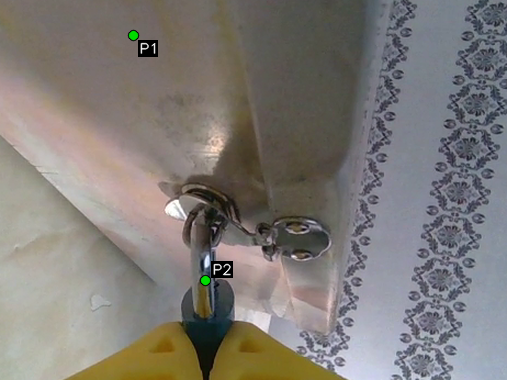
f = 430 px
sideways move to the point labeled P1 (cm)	left by 1.1
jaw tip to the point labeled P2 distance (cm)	1.5
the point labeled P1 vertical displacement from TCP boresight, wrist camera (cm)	up by 6.5
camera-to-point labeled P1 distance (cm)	6.5
